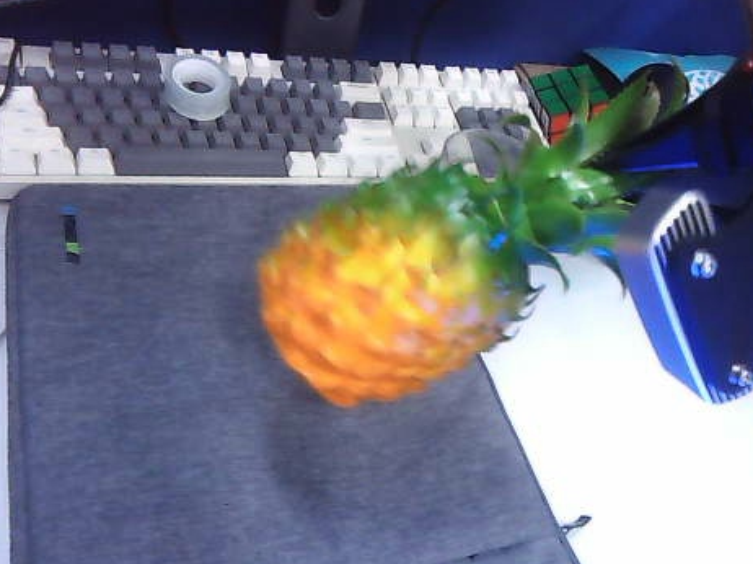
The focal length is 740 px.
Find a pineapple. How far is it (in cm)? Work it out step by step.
Position in the image: (401, 281)
Endpoints: (277, 347), (607, 174)
Size in pixels = √((607 − 277)² + (347 − 174)²) = 373 px
True size ≈ 16.4 cm
Depth = focal length × true size ÷ size in pixels = 740 × 16.4 ÷ 373 = 32.5 cm
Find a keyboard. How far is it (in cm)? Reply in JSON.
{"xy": [87, 116], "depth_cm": 51.6}
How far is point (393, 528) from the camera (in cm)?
40.0
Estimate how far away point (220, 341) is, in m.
0.446
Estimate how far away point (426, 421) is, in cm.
45.2
